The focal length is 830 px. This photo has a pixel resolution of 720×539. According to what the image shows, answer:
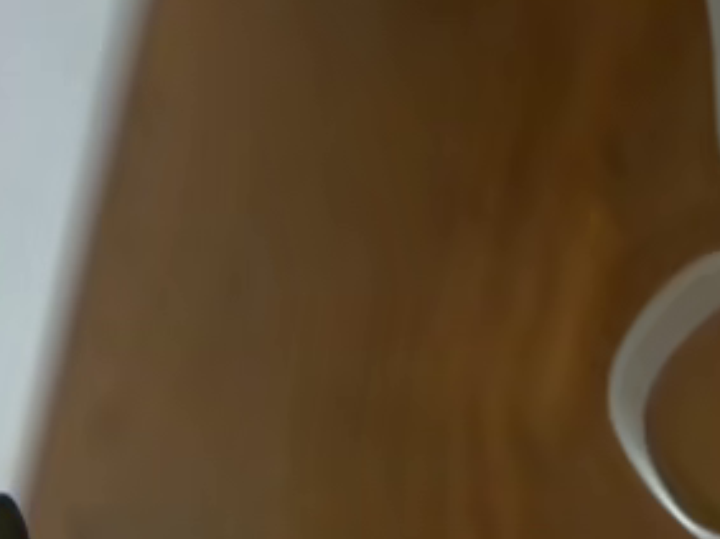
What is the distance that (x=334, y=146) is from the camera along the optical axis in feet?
1.414

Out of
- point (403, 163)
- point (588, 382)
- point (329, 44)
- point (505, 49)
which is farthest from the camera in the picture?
point (329, 44)

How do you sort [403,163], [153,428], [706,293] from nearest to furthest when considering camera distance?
[706,293]
[403,163]
[153,428]

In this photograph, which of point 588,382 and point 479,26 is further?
point 479,26

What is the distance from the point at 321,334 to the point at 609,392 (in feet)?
0.515

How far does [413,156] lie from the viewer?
398 mm

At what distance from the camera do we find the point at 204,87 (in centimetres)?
49.7

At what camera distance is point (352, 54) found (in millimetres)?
427

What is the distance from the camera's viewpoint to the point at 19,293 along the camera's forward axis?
0.535 m

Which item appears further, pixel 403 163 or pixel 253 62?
pixel 253 62

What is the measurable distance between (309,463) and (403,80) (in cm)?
20.0

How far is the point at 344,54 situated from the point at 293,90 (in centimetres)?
3.8

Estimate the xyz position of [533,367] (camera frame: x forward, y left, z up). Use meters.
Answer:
(0.352, -0.075, -0.042)

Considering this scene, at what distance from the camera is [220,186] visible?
19.02 inches

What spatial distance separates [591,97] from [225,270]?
0.231 m

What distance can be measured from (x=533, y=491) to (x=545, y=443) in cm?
2.2

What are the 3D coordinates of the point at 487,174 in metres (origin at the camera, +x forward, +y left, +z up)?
(0.372, -0.058, 0.043)

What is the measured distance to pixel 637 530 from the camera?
0.319 m

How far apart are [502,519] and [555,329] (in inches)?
3.41

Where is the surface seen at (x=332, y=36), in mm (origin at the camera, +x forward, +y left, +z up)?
(437, 14, 123)

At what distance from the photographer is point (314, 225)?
0.436 meters

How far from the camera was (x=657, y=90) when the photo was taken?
0.324 meters
